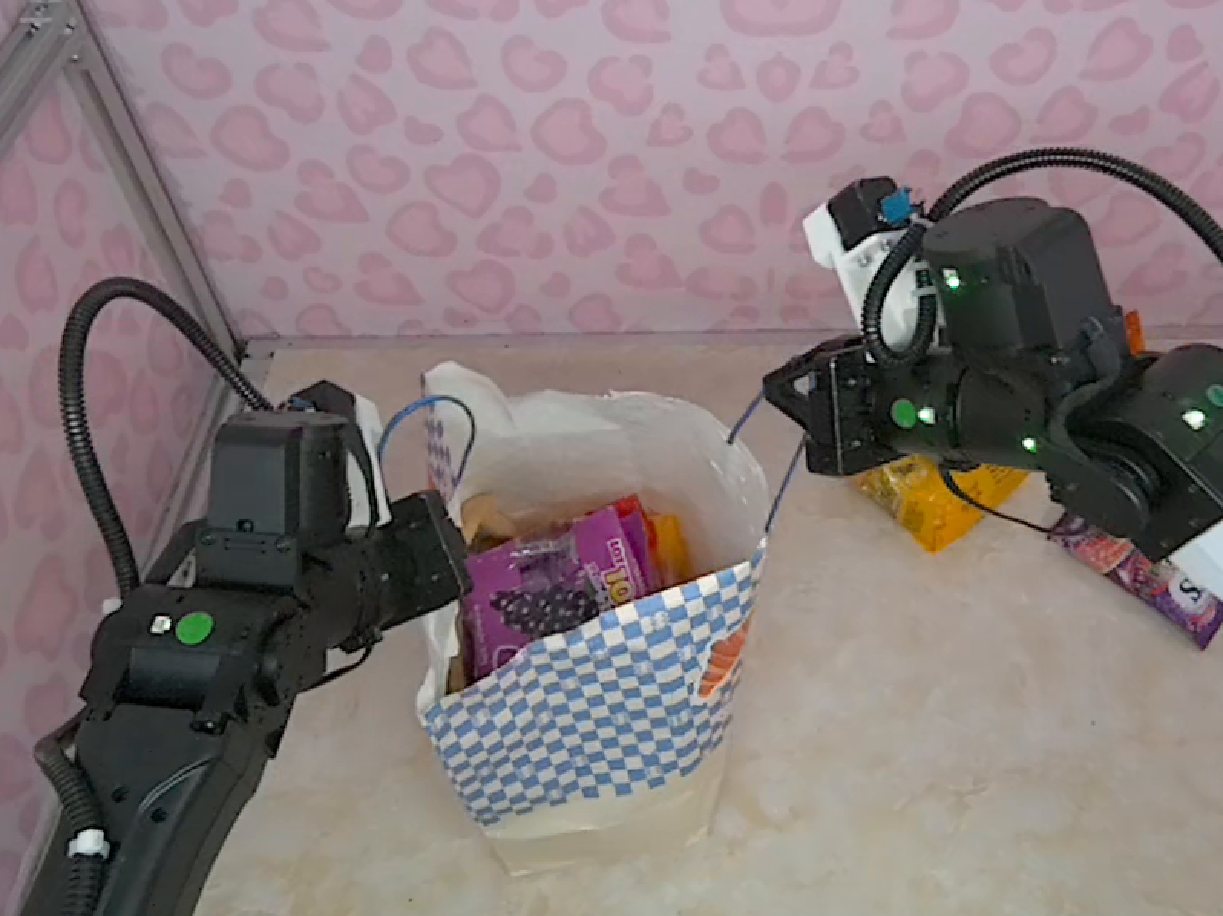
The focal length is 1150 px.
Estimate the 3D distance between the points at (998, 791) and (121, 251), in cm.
92.0
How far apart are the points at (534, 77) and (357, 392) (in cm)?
45.6
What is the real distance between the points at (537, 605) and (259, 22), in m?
0.57
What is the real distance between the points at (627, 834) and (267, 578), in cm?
37.7
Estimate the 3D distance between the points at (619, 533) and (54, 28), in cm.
61.6
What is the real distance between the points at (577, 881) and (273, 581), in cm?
43.8
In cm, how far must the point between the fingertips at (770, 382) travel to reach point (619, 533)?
18.1
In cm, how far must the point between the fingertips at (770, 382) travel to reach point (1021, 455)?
19.2
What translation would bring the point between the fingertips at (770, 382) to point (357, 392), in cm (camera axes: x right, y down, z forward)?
-24.6, 0.6, 0.5
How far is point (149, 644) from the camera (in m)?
0.49
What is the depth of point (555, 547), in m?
0.82
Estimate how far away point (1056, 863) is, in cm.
87.8
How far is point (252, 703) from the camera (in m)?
0.48
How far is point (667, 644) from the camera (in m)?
0.71
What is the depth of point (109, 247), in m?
1.05
